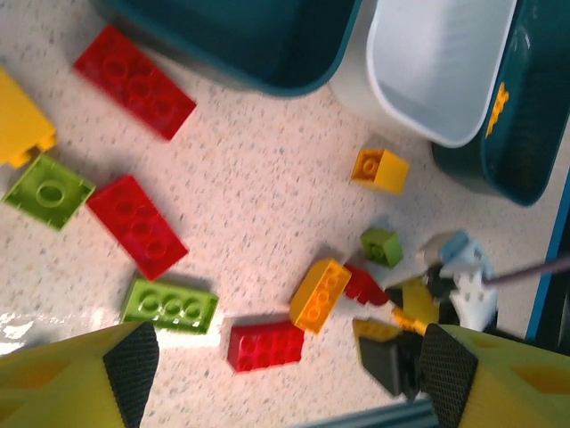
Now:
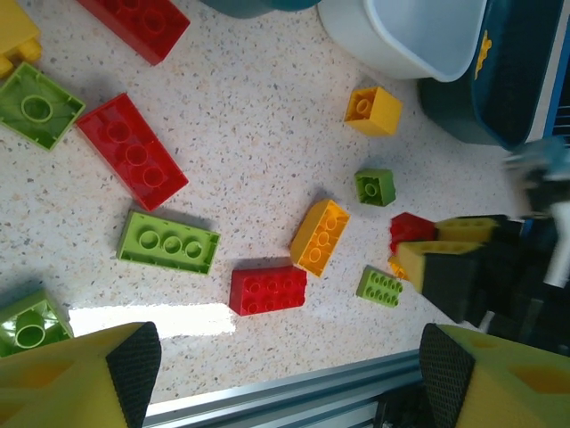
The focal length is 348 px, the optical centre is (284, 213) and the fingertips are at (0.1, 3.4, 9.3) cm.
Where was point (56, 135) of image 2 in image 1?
[67, 215]
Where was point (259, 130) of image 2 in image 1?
[263, 193]
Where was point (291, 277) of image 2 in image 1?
[288, 336]
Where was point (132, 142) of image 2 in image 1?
[136, 217]
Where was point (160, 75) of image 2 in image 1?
[169, 149]
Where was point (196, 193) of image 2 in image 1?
[198, 256]
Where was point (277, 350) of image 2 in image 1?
[273, 402]
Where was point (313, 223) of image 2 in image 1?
[313, 282]
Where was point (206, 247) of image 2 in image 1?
[205, 307]
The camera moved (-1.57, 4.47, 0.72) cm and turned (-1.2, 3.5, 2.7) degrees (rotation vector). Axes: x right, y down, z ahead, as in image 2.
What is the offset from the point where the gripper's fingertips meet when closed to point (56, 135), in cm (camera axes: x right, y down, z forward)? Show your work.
In image 1: (67, 215)
Lens distortion: small
Corrected for the turn = (67, 215) rotated by (1.2, -3.5, -2.7) degrees = (37, 219)
Shift in y = 219 - 135 = 84 px
Pixels from centre = 219 - 213 = 6 px
Depth = (focal length * move down - pixels from centre * move ahead) / shift = (348 * 4.47 - 6 * 0.72) / 84 = (1555.56 - 4.32) / 84 = 1551.24 / 84 = 18.5 cm
Right of the camera: about -12.3 cm
Down from the camera: about -4.2 cm
From the fingertips = (right, down, depth) - fingertips = (-12.3, -4.2, 18.5) - (0.1, 3.4, 9.3) = (-12.4, -7.6, 9.2) cm
Between the fingers? no
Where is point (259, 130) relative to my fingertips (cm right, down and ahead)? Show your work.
In image 1: (263, 193)
Lens distortion: small
Corrected for the turn = (263, 193) rotated by (1.2, -3.5, -2.7) degrees = (240, 187)
Shift in y = 187 - 130 = 57 px
Pixels from centre = 187 - 213 = -26 px
Depth = (focal length * move down - pixels from centre * move ahead) / shift = (348 * 4.47 - (-26) * 0.72) / 57 = (1555.56 - (-18.72)) / 57 = 1574.28 / 57 = 27.6 cm
Right of the camera = (x - centre x) * depth / focal length = (259 - 284) * 27.6 / 348 = -2.0 cm
Down from the camera = (y - centre y) * depth / focal length = (130 - 213) * 27.6 / 348 = -6.6 cm
From the fingertips = (right, down, depth) - fingertips = (-2.0, -6.6, 27.6) - (0.1, 3.4, 9.3) = (-2.1, -10.0, 18.3) cm
Between the fingers? no
